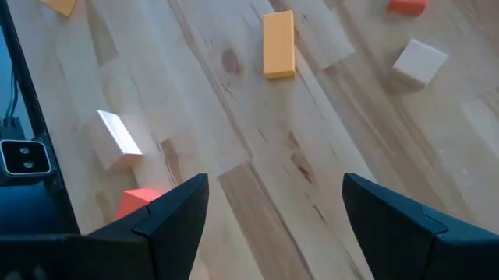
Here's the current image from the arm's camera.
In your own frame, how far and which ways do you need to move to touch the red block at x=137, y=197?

left 12.4 cm / down 8.2 cm / forward 11.3 cm

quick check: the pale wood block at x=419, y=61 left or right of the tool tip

right

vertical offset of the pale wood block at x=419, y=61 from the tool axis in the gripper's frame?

up 4.4 cm

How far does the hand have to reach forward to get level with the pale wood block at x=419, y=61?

approx. 12.3 cm

